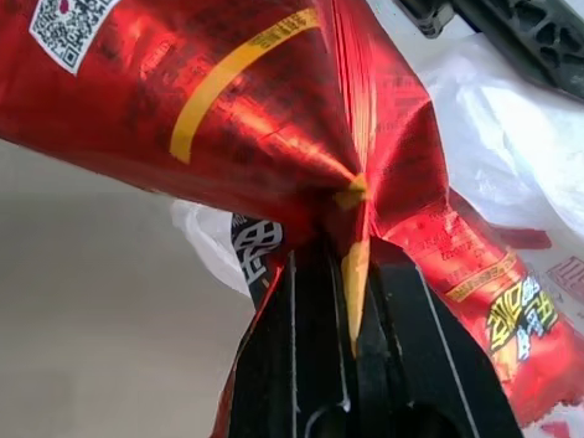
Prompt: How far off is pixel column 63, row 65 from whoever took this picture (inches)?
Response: 3.4 inches

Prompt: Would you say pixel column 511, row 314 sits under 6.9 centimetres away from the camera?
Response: no

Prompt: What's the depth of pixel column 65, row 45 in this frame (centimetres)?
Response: 8.6 centimetres

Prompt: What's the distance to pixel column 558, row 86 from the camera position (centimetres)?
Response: 18.1 centimetres

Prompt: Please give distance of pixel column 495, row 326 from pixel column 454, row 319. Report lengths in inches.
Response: 1.9 inches

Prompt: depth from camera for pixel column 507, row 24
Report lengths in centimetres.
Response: 17.8 centimetres

